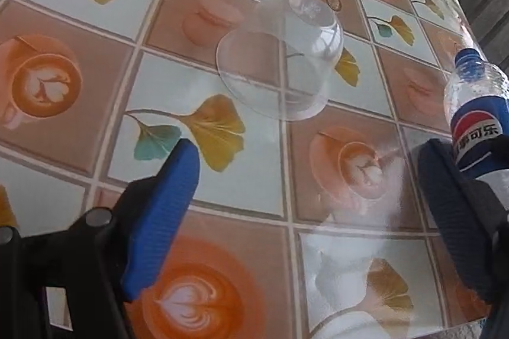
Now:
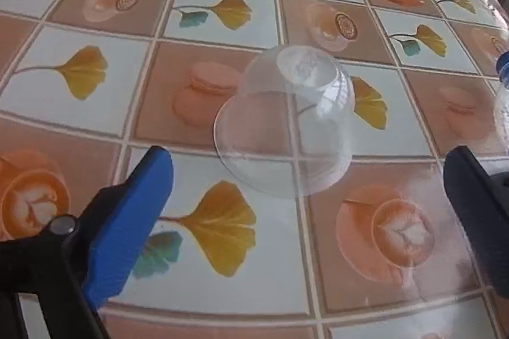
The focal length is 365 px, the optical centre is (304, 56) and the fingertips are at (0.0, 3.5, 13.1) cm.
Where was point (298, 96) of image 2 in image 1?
[287, 44]
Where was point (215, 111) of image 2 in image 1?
[218, 38]
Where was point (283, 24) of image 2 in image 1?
out of view
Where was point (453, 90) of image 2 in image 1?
[415, 73]
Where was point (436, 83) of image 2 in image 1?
[402, 64]
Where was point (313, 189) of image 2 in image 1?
[294, 117]
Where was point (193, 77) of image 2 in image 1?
[201, 7]
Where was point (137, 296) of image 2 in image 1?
[136, 174]
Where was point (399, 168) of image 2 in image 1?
[365, 119]
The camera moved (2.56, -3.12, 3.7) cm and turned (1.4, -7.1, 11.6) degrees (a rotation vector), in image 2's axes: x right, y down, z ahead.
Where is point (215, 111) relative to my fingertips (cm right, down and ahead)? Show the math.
Same point in image 1: (218, 38)
Lens distortion: small
Without the rotation = (218, 38) rotated by (-1.4, 7.1, -11.6) degrees = (263, 60)
Parallax in y = 60 − 111 = -51 px
Pixels from centre = 60 − 56 = 4 px
Depth = (focal length × move down − pixels from centre × move ahead) / parallax = (365 × (-3.12) − 4 × 3.7) / (-51) = (-1138.8 − 14.8) / (-51) = -1153.6 / (-51) = 22.6 cm
Right of the camera ≈ -5.6 cm
Down from the camera ≈ 3.5 cm
Offset = (right, down, depth) − fingertips = (-5.6, 3.5, 22.6) − (0.0, 3.5, 13.1) = (-5.6, 0.0, 9.5) cm
Would closing now pinch that exact spot? no
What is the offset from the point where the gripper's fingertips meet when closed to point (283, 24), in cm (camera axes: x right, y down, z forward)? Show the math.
Same point in image 1: out of view, so can't triangulate
Depth by eye ≈ 31.3 cm
Right of the camera = (x − centre x) × depth / focal length = (283 − 304) × 31.3 / 365 = -1.8 cm
Down from the camera = (y − centre y) × depth / focal length = (24 − 56) × 31.3 / 365 = -2.7 cm
Offset = (right, down, depth) − fingertips = (-1.8, -2.7, 31.3) − (0.0, 3.5, 13.1) = (-1.8, -6.2, 18.2) cm
Would closing now pinch that exact spot? no
